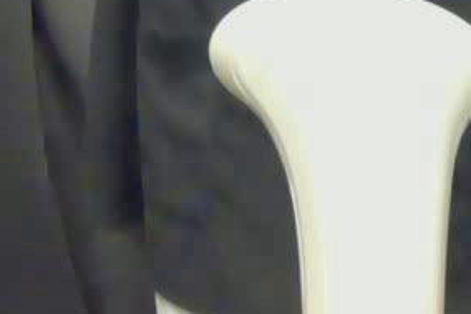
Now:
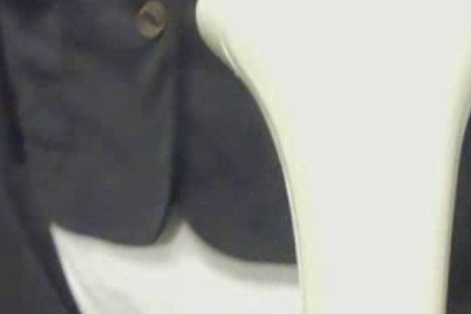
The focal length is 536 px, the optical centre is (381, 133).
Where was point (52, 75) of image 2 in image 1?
[195, 142]
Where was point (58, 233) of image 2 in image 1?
[166, 307]
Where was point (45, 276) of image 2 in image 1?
out of view
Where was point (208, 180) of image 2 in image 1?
hidden
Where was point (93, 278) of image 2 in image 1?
out of view
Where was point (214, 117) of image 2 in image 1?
hidden
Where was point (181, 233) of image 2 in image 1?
out of view
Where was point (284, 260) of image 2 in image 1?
out of view
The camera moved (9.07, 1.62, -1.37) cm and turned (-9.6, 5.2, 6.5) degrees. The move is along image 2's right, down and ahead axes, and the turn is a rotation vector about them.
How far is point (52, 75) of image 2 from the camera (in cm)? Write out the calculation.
Same point in image 1: (195, 142)
Lens distortion: too large to triangulate
Depth by eye ≈ 35.2 cm
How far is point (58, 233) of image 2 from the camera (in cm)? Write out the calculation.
Same point in image 1: (166, 307)
Lens distortion: too large to triangulate
Depth by eye ≈ 40.1 cm
